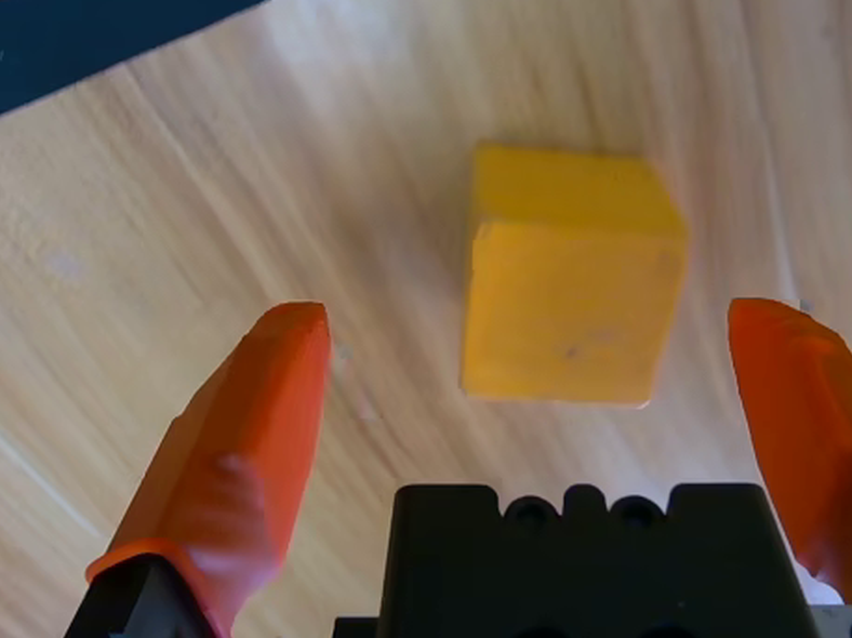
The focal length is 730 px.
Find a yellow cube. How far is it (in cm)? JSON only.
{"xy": [579, 233], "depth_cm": 13.1}
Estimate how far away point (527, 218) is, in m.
0.132
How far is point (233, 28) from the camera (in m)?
0.147
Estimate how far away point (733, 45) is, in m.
0.151
